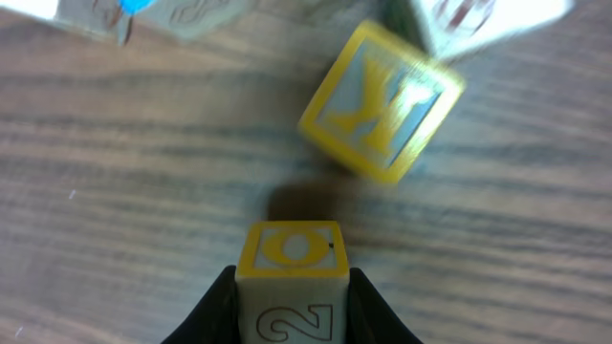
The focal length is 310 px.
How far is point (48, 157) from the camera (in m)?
0.123
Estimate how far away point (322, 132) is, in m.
0.079
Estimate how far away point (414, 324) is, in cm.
11.4
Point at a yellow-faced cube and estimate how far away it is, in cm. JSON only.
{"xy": [292, 272], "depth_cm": 7.9}
